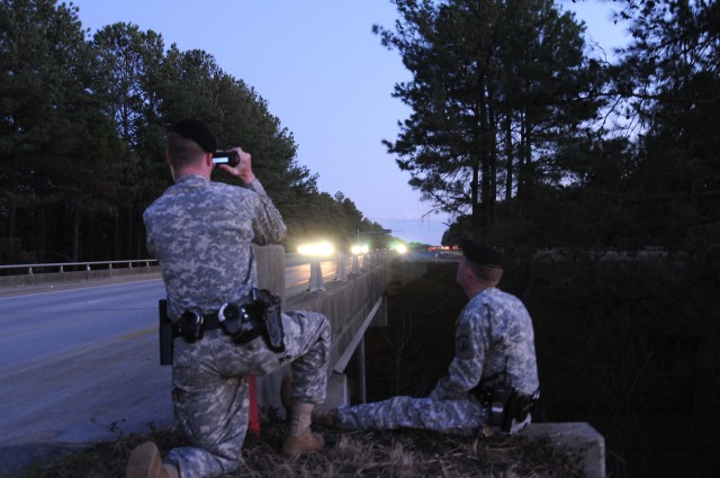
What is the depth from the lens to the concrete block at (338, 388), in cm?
678.1
